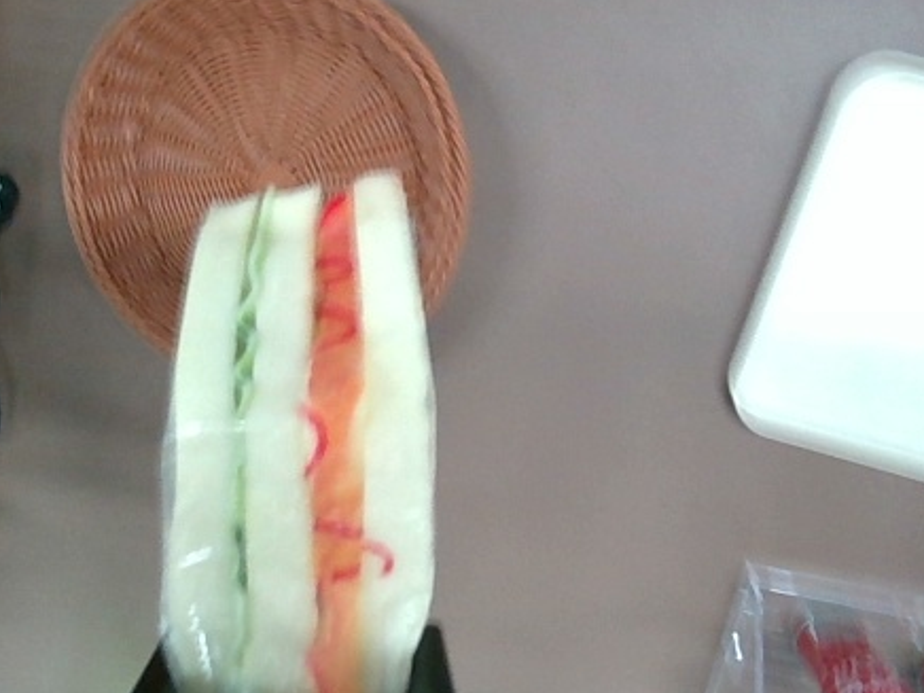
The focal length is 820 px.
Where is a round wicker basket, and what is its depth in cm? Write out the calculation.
Location: (268, 140)
Opposite edges: (63, 175), (459, 116)
Apparent size = sqrt((459 - 63)^2 + (175 - 116)^2) = 400 px
Real size ≈ 28.6 cm
Distance from the camera = focal length * real size / apparent size = 820 * 28.6 / 400 = 58.6 cm
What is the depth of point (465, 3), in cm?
56.9
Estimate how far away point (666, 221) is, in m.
0.588
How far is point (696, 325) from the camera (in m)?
0.603
